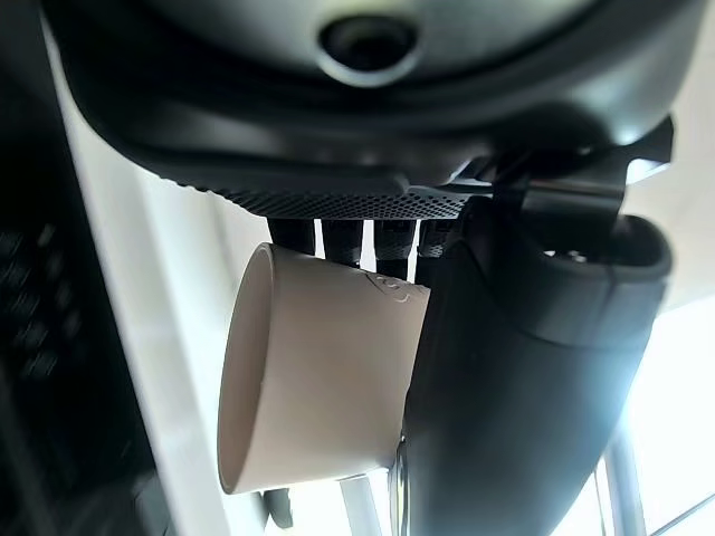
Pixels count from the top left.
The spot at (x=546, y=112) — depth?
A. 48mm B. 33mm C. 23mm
A

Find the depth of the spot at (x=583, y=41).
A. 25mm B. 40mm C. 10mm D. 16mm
B

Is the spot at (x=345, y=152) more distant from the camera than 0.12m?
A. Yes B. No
B

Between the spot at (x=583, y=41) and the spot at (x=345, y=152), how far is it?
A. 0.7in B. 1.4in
B

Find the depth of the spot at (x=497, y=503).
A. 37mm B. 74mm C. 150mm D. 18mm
B

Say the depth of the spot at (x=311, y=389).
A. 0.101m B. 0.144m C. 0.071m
A

